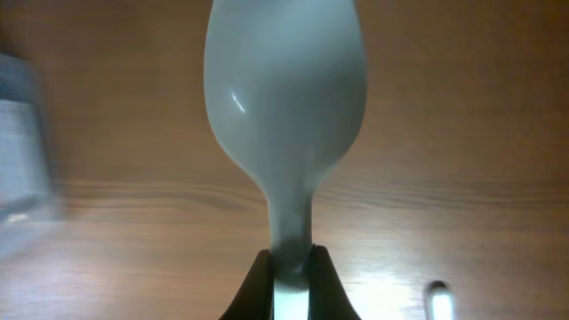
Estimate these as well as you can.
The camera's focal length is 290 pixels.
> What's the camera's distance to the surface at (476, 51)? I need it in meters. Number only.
0.243
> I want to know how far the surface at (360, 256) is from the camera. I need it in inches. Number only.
10.9
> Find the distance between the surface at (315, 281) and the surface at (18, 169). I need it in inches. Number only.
11.8
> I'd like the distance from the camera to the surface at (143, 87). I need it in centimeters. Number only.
26.6
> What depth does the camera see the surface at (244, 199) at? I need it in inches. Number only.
10.9
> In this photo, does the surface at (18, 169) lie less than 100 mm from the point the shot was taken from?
No.
